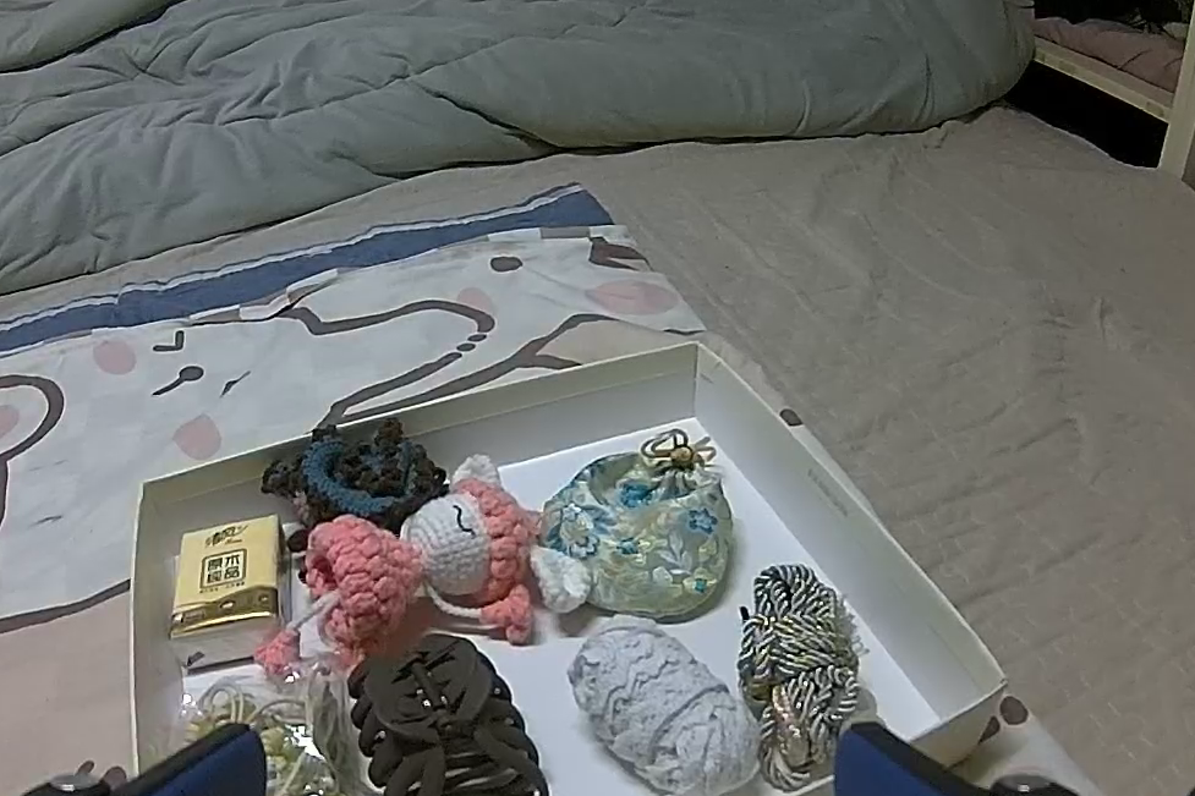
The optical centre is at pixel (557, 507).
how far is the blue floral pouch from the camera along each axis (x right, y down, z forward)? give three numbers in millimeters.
(41, 6, 416)

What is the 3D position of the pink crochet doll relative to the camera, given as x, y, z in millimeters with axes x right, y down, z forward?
(-40, 17, 388)

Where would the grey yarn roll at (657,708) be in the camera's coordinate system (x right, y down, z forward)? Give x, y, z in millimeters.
(35, 72, 323)

